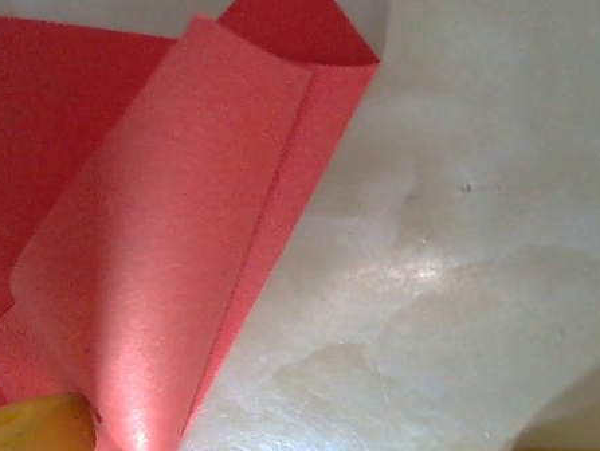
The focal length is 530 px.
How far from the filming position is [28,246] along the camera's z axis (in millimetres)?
89

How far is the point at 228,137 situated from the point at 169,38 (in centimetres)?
1.3

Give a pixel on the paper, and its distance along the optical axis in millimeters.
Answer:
(146, 242), 76 millimeters

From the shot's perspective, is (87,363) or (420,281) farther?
(87,363)

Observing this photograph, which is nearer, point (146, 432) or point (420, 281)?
point (420, 281)

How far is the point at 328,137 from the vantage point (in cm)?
6.1

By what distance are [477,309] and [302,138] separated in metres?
0.03

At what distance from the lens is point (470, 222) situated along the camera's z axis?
0.06 metres

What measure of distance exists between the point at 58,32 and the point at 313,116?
0.04m

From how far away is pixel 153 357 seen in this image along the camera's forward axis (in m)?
0.09

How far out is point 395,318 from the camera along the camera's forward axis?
0.07 metres

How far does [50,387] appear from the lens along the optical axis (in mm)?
107

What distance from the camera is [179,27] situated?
6.2cm

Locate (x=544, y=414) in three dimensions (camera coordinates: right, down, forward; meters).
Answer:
(0.034, 0.026, 0.071)

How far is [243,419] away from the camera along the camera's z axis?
0.10m

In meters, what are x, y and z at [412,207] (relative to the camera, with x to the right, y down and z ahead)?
(0.014, -0.002, 0.062)
